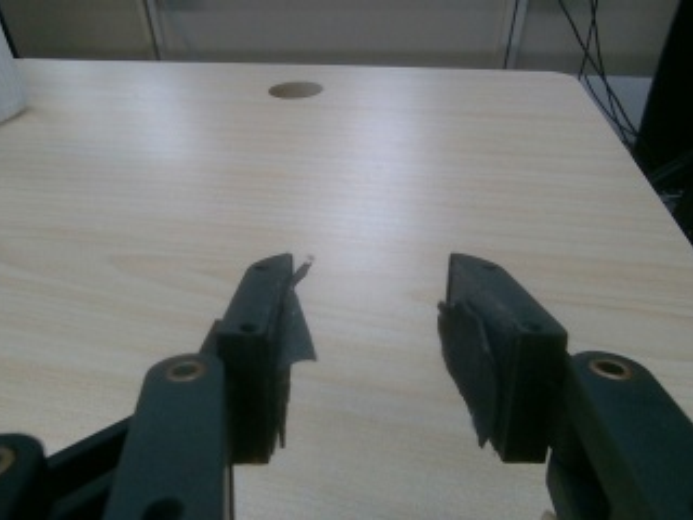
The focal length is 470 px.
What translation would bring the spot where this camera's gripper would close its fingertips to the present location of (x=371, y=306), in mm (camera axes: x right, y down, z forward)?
(6, 14, 94)

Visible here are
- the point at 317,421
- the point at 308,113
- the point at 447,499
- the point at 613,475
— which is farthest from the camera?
the point at 308,113

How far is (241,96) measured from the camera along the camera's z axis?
0.429 m

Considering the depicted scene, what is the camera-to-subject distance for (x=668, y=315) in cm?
20.6

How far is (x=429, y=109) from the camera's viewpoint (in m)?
0.403

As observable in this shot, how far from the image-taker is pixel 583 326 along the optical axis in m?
0.199

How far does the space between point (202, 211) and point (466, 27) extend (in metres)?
1.479

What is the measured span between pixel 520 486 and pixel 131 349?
0.486ft

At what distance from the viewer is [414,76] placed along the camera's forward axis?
0.479 metres

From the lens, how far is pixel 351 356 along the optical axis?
0.184 m

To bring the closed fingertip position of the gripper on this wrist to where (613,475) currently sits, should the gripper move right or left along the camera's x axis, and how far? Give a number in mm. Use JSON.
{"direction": "right", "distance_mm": 26}

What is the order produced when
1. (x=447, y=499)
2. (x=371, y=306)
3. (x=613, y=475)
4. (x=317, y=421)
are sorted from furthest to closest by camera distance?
(x=371, y=306) → (x=317, y=421) → (x=447, y=499) → (x=613, y=475)

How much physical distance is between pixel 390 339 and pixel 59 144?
30.1cm

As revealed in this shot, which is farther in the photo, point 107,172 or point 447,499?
point 107,172

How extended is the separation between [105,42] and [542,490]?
1.935m

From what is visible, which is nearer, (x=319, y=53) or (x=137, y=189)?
(x=137, y=189)

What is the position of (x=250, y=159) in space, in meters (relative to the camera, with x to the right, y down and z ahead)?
(-0.067, -0.070, 0.324)

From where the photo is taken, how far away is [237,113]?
15.43 inches

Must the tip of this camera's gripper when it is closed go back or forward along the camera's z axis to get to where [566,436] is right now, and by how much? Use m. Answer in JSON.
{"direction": "back", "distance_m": 0.044}

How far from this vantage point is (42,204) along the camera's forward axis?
0.272 meters

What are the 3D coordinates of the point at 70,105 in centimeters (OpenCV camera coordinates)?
(-24.7, -13.9, 40.9)

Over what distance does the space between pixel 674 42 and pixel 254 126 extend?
114.5cm

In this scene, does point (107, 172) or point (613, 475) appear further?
point (107, 172)

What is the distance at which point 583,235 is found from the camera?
0.254m

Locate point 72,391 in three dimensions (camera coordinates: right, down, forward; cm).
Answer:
(-10.0, 4.8, 16.7)

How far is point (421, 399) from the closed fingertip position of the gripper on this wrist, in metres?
0.074

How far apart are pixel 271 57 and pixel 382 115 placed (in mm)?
1397
